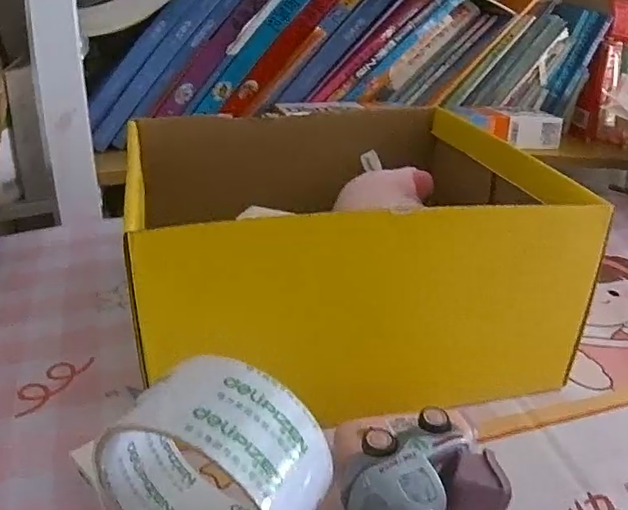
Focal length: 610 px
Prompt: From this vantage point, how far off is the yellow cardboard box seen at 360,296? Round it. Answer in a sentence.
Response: The yellow cardboard box seen at 360,296 is at a depth of 27 cm.

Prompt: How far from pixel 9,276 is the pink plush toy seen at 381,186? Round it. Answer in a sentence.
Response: The pink plush toy seen at 381,186 and pixel 9,276 are 29 cm apart.

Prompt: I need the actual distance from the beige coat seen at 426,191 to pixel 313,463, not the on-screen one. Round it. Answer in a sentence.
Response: The camera can't see the beige coat from here.

